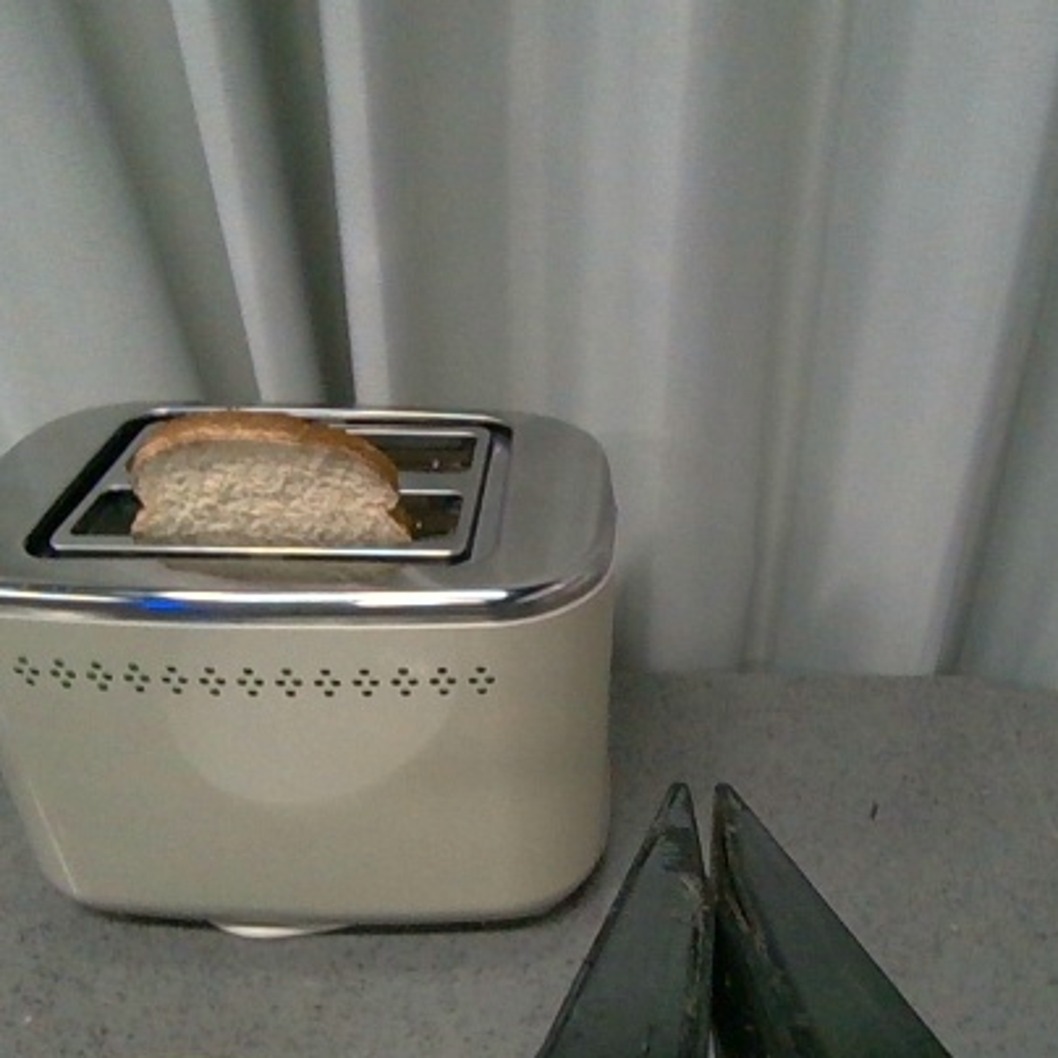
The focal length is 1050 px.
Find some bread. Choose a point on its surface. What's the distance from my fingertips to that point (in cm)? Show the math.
Where the fingertips would meet: at (670, 812), depth: about 10.0 cm
Bread: at (223, 480), depth: about 36.0 cm
Ahead = object depth - fingertip depth = 36.0 - 10.0 = 26.0 cm
Right of the fingertips: about -13.4 cm
Down from the fingertips: about -5.6 cm
Total distance = sqrt(ahead^2 + right^2 + down^2) = sqrt(26.0^2 + (-13.4)^2 + (-5.6)^2) = 29.8 cm
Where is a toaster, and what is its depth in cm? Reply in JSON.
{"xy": [247, 737], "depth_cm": 37.7}
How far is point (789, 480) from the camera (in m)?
0.594
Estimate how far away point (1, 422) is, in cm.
54.1
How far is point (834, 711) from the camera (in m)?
0.585
